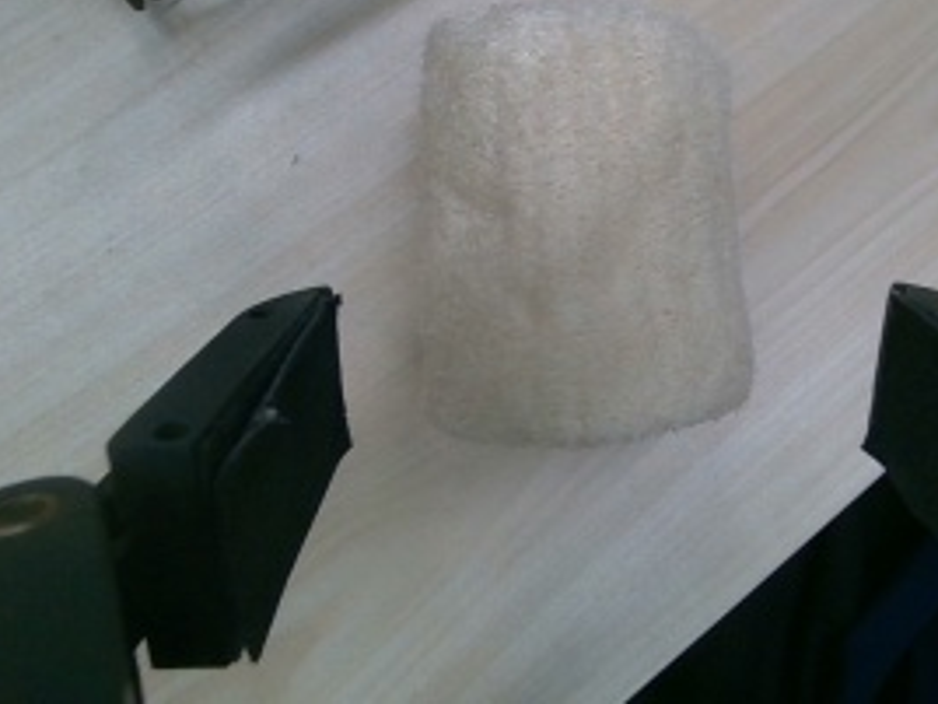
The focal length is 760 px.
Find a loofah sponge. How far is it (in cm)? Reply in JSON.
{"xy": [582, 302], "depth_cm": 12.6}
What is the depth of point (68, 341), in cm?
16.5
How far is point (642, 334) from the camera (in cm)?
12.7
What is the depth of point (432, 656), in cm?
18.6
